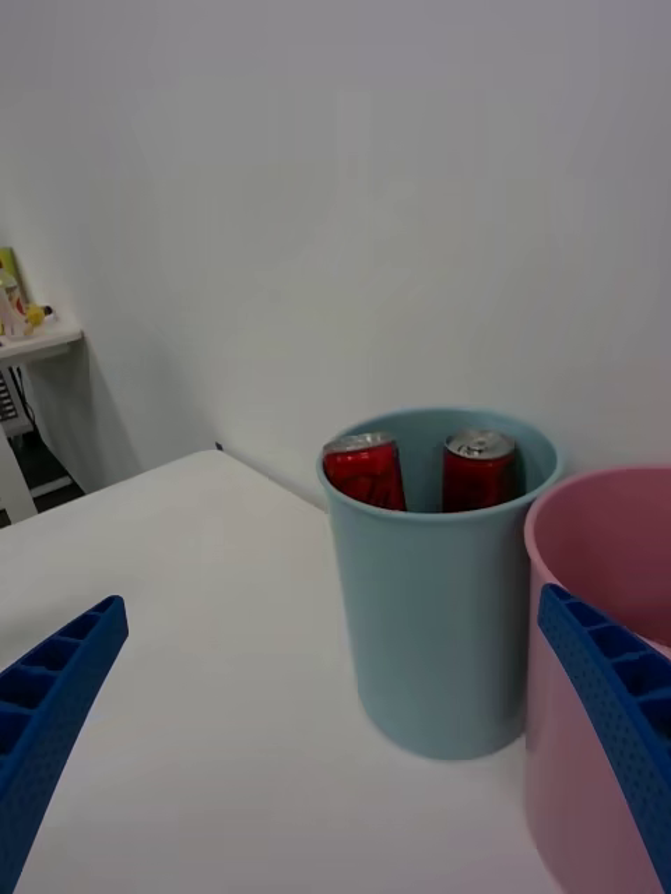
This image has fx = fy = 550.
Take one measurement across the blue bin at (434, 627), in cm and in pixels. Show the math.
Physical span ~ 26.5 cm
Edge pixels: (396, 744), (449, 409)
Span in the image = sqrt((449 - 396)**2 + (744 - 409)**2) = 339 px
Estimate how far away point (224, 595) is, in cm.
61.3
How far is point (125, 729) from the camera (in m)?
0.47
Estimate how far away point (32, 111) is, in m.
1.18
